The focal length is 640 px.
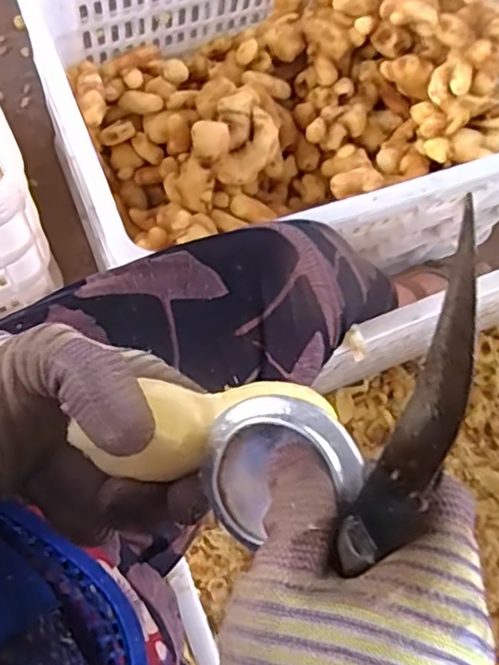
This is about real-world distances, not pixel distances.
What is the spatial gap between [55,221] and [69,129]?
195 millimetres

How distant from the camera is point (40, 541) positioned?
314mm

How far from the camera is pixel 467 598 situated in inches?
7.65

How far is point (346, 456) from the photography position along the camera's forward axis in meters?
0.23

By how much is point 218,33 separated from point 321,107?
0.550 feet

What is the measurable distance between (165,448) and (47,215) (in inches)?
25.80

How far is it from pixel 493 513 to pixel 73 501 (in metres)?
0.55

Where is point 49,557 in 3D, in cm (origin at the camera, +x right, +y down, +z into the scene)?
(-9.9, 11.0, 30.8)

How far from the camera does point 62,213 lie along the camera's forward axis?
816 millimetres

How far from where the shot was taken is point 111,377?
226 millimetres

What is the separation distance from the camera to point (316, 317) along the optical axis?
0.43 m

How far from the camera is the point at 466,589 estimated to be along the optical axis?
0.20 meters

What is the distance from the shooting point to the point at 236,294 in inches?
16.09

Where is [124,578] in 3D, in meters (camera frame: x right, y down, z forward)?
(-0.067, 0.130, 0.336)

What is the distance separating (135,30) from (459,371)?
69.0 cm

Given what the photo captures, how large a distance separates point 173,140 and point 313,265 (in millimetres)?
356

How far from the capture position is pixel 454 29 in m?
0.70

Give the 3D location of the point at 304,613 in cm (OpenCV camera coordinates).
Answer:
(1.6, 8.3, 19.3)
